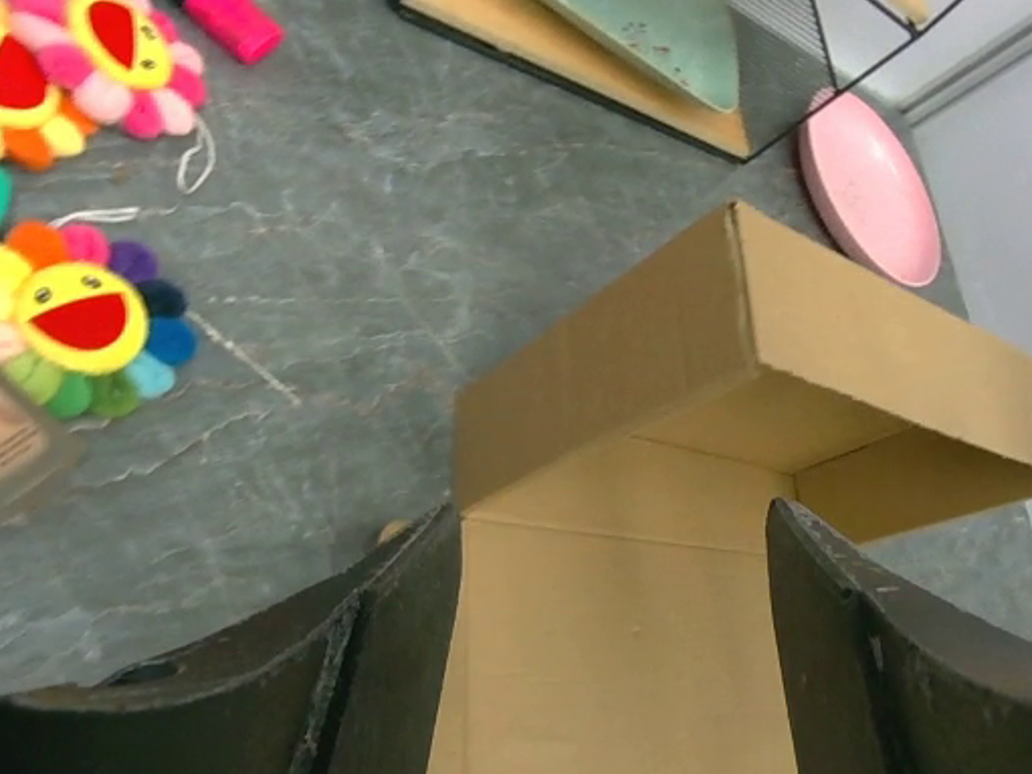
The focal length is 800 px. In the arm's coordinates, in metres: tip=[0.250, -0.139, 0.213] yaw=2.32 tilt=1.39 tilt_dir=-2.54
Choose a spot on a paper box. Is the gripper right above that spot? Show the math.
Paper box: pixel (612, 762)
Spot straight below the gripper: (266, 663)
Gap right in the image ≈ 0.165 m
Gap up in the image ≈ -0.028 m
Image right, in the arm's axes = (cos(yaw), sin(yaw)) = (cos(2.32), sin(2.32)) = (-0.681, 0.732)
Image up, in the arm's axes = (-sin(yaw), cos(yaw)) = (-0.732, -0.681)
Move = gap right × image right + gap up × image up = 0.165 × (-0.681, 0.732) + (-0.028) × (-0.732, -0.681) = (-0.092, 0.140) m
New position = tip + move = (0.250, -0.139) + (-0.092, 0.140) = (0.158, 0.001) m
Length of the move = √((-0.092)² + 0.140²) = 0.168 m
Lined up (within 0.02 m)? 0.168 ≥ 0.02, so no
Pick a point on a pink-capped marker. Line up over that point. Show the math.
Pink-capped marker: pixel (217, 5)
Spot straight below the gripper: (266, 663)
Gap right in the image ≈ -0.080 m
Gap up in the image ≈ 0.269 m
Image right, in the arm's axes = (cos(yaw), sin(yaw)) = (cos(2.32), sin(2.32)) = (-0.681, 0.732)
Image up, in the arm's axes = (-sin(yaw), cos(yaw)) = (-0.732, -0.681)
Move = gap right × image right + gap up × image up = -0.080 × (-0.681, 0.732) + 0.269 × (-0.732, -0.681) = (-0.142, -0.242) m
New position = tip + move = (0.250, -0.139) + (-0.142, -0.242) = (0.108, -0.381) m
Length of the move = √((-0.142)² + (-0.242)²) = 0.281 m
Lined up to begin with (within 0.02 m)? 0.281 ≥ 0.02, so no
